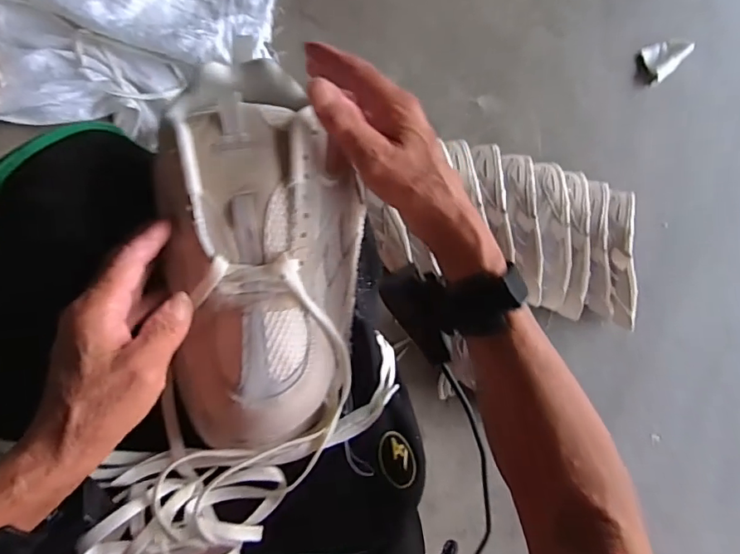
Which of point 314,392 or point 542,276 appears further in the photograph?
point 542,276

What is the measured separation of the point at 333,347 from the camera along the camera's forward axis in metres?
0.36

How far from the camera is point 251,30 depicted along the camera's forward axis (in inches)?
33.04

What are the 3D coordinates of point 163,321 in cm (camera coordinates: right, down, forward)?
(-11.7, 2.5, 29.6)

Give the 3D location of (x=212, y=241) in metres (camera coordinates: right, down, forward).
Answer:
(-0.095, -0.021, 0.319)

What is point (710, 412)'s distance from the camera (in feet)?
3.55

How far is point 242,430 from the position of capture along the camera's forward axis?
0.33 meters

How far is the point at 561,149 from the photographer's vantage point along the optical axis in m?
1.01

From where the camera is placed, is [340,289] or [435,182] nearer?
[435,182]

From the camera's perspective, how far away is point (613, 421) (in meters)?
1.02

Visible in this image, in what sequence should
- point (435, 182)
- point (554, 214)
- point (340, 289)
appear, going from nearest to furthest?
1. point (435, 182)
2. point (340, 289)
3. point (554, 214)

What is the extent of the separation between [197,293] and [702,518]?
46.05 inches

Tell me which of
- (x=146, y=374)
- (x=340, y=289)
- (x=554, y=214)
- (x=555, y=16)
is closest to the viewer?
(x=146, y=374)

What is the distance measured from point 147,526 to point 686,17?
127.4cm

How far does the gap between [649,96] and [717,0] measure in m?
0.24

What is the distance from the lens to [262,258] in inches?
12.76

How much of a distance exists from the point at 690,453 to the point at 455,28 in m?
0.96

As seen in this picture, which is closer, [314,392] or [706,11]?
[314,392]

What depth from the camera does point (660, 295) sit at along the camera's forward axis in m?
1.07

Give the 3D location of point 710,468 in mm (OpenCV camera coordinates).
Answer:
(700, 395, 1078)

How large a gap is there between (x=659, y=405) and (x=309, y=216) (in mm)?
1015

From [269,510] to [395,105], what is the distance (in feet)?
0.92

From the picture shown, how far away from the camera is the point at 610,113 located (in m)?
1.05
